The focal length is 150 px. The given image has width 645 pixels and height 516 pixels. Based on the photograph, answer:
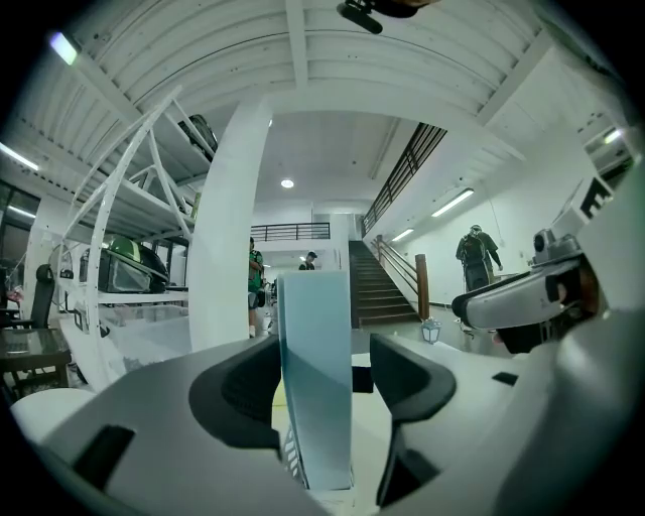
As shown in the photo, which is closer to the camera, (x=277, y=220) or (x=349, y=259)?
(x=349, y=259)

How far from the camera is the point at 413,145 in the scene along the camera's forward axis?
247.3 cm

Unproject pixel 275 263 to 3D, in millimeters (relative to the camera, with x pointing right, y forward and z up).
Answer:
(-2268, 6830, -181)

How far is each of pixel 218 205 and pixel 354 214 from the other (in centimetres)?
725.1

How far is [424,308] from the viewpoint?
2.426 metres

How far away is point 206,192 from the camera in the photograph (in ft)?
2.197

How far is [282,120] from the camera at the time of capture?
3.684m

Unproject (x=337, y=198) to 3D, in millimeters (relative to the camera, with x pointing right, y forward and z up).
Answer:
(627, 7337, 3119)

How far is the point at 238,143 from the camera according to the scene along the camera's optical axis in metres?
0.735

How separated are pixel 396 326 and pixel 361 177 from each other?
21.925ft

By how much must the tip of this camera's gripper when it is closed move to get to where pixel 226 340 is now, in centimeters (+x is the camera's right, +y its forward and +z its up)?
(-48.3, 49.8, -33.6)

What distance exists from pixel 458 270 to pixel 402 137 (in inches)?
189.57

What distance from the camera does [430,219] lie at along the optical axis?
12.075 feet

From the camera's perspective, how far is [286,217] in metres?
7.034

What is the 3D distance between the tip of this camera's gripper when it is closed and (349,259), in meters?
2.584

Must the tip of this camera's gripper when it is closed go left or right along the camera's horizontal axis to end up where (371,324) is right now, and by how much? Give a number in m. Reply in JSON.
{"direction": "right", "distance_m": 0.826}

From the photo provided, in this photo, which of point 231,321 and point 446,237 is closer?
point 231,321

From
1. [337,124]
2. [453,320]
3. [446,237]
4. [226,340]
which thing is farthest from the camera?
[337,124]

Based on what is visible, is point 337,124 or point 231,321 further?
point 337,124

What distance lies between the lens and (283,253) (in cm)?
684.3

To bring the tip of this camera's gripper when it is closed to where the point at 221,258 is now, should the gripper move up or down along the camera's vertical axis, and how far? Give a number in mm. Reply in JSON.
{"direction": "up", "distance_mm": 59}

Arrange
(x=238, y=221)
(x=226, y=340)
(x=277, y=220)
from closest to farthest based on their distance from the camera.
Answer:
(x=226, y=340) < (x=238, y=221) < (x=277, y=220)

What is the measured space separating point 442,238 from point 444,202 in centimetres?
94.7

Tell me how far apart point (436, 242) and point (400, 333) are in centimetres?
283.1

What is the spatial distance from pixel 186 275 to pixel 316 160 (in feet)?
22.996

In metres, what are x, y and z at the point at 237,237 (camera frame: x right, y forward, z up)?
(-0.474, 0.755, 0.122)

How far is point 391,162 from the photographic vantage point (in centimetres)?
546.8
